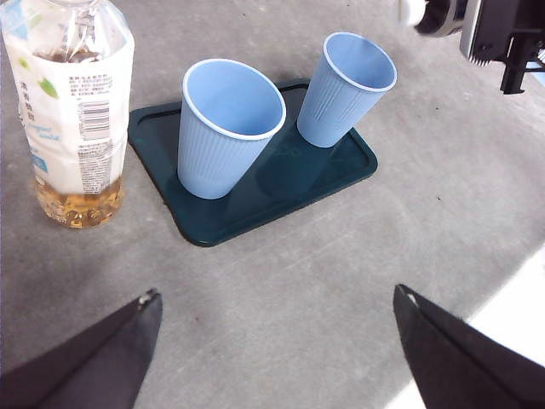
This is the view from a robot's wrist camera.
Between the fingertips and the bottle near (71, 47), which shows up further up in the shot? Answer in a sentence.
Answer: In the shot, the bottle near (71, 47) appears further up.
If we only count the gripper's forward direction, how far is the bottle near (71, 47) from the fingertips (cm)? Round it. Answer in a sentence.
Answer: The along-axis distance from the fingertips to the bottle near (71, 47) works out to 10 cm.
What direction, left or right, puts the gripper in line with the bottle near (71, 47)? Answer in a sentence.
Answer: Relative to my fingers, the bottle near (71, 47) is on my left.
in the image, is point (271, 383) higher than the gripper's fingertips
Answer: No.
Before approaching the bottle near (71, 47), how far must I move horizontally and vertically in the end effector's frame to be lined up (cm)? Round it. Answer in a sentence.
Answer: Aligning the claw with the bottle near (71, 47) in gripper coordinates takes 10 cm to the left and 8 cm up.
